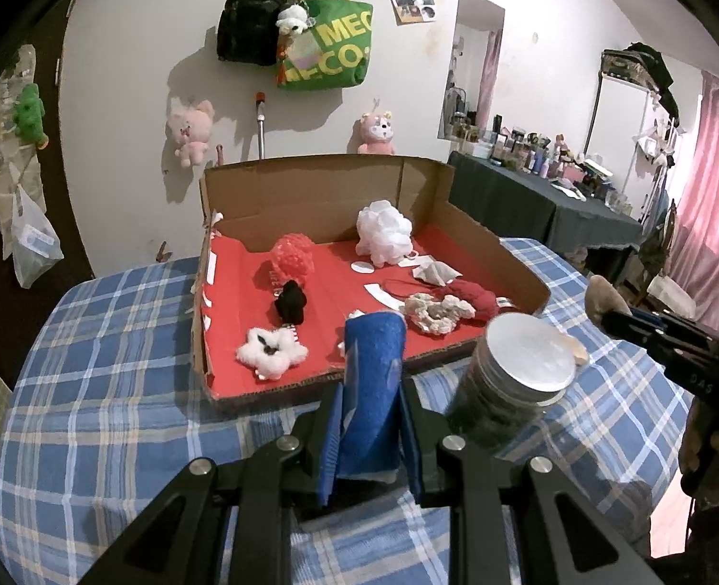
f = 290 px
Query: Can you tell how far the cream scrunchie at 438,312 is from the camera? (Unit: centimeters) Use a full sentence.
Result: The camera sees the cream scrunchie at 438,312 at a depth of 31.6 cm.
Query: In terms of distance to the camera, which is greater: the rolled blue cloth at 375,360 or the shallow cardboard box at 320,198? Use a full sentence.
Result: When the rolled blue cloth at 375,360 and the shallow cardboard box at 320,198 are compared by camera distance, the farther is the shallow cardboard box.
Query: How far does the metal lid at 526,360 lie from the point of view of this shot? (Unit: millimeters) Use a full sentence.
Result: The metal lid at 526,360 has a depth from the camera of 126 mm.
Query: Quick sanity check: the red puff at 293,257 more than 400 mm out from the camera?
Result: No.
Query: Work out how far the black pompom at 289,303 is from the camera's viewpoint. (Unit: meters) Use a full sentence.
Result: The black pompom at 289,303 has a depth from the camera of 0.292 m.
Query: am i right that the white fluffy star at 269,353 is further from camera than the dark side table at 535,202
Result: No.
